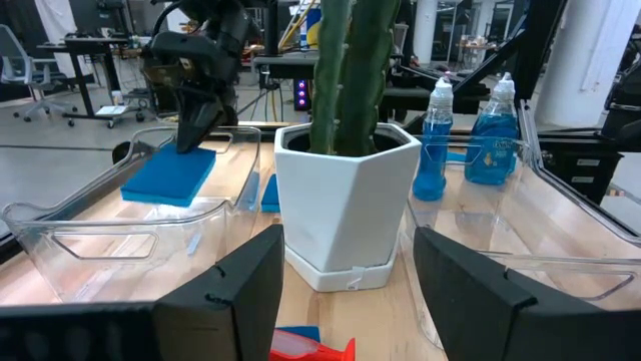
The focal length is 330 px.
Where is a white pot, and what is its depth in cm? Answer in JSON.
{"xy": [345, 201], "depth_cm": 27.5}
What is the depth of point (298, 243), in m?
0.327
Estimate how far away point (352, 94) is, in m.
0.264
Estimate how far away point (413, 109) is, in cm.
100.1
